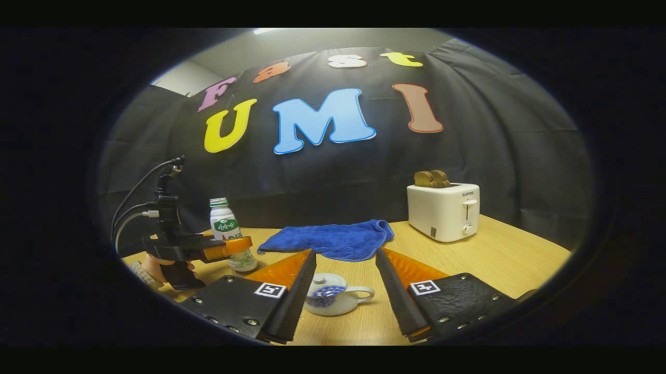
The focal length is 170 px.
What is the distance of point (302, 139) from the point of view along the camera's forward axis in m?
0.570

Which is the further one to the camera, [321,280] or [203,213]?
[203,213]

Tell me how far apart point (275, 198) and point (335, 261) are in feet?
1.326

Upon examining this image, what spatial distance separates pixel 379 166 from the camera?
53.9 cm

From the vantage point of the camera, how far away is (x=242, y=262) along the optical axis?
0.301m

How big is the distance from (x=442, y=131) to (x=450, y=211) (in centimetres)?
38.5

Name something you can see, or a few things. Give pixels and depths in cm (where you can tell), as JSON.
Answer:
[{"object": "worktop", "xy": [495, 260]}, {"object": "toaster", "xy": [443, 208], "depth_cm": 29.5}, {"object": "bottle", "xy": [228, 234], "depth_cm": 27.7}, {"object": "coaster", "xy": [259, 266]}, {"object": "blue cloth", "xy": [333, 240], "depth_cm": 46.5}, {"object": "teapot", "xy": [333, 295], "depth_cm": 16.8}]

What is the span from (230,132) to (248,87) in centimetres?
29.6

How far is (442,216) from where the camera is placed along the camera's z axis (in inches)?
11.89

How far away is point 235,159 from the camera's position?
64.7 cm

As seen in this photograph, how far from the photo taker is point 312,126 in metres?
0.548

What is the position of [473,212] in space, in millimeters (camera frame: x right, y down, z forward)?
(303, 20, 260)

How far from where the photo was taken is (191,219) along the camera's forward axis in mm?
677

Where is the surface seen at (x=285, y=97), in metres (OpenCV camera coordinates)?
(-0.170, -0.484, 0.555)

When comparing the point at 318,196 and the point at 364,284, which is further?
the point at 318,196

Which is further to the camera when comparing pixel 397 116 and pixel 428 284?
pixel 397 116

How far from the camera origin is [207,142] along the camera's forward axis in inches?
25.55

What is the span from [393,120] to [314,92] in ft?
1.055
